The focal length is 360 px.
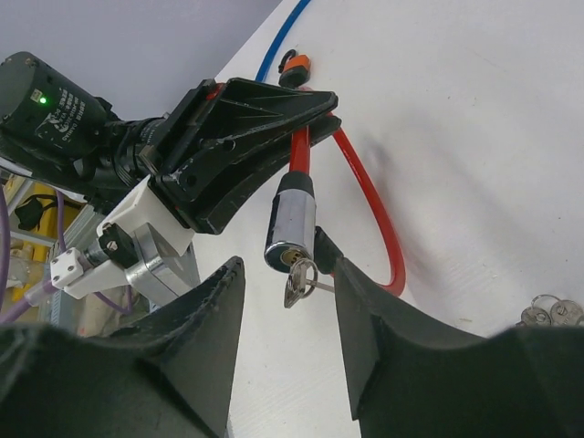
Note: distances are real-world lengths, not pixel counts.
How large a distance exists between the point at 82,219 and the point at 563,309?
3.362 ft

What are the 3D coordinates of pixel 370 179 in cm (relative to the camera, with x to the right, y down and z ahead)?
(8.3, -4.6, 38.4)

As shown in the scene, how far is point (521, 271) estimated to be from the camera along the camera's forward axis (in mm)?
272

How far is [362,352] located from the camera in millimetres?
90

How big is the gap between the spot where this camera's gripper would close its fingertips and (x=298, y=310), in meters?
0.253

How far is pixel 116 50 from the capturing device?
711 millimetres

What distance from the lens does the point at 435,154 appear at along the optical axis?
354mm

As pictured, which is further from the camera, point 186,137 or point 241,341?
point 241,341

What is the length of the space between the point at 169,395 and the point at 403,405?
41 mm

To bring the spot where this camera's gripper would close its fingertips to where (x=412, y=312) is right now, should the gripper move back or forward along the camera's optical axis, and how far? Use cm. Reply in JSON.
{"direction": "back", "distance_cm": 6.2}

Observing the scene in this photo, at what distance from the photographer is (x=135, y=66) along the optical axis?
74.4 cm

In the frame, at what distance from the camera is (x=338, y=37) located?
1.715 feet

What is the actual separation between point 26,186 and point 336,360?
2.159 metres

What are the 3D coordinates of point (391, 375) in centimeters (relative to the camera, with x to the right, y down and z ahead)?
(1.8, 2.8, 6.4)

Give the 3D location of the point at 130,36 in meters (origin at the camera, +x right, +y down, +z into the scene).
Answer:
(-0.327, -0.369, 0.703)

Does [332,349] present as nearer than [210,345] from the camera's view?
No

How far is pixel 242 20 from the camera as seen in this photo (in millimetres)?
749

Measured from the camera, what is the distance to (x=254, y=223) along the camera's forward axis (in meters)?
0.489

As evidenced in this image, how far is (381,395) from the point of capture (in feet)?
0.233

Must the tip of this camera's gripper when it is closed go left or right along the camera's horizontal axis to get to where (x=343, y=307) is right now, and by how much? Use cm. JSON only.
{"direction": "right", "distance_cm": 1.8}

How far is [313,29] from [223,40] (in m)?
0.281

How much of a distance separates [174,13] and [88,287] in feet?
2.256

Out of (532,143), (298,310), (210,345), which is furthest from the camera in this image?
(298,310)

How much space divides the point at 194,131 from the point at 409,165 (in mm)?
230

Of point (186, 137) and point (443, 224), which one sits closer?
point (186, 137)

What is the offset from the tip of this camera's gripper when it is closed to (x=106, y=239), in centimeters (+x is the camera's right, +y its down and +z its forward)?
(-10.3, -0.8, 4.7)

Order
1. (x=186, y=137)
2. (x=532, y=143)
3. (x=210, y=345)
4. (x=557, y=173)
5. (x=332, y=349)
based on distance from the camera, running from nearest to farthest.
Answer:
1. (x=210, y=345)
2. (x=186, y=137)
3. (x=557, y=173)
4. (x=532, y=143)
5. (x=332, y=349)
